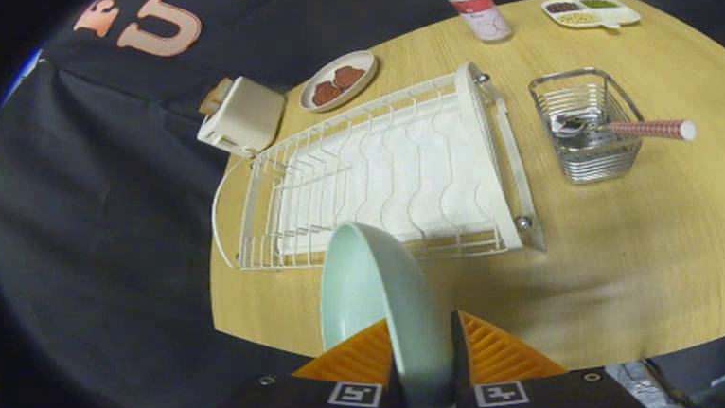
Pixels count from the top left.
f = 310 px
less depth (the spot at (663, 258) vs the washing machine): No washing machine in view.
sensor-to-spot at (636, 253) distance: 19 cm.
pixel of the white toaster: (241, 115)
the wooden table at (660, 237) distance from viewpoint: 18 cm.
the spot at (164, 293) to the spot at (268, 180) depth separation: 25 cm.
